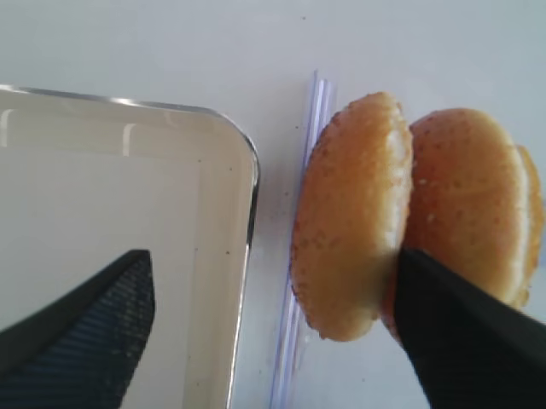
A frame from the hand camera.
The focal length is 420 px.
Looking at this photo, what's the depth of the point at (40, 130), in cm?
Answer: 21.0 cm
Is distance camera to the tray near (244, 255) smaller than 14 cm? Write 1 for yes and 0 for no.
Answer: 0
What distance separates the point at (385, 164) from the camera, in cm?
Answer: 11.9 cm
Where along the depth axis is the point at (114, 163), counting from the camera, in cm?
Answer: 21.1 cm
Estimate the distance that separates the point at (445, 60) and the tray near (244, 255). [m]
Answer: 0.139 m
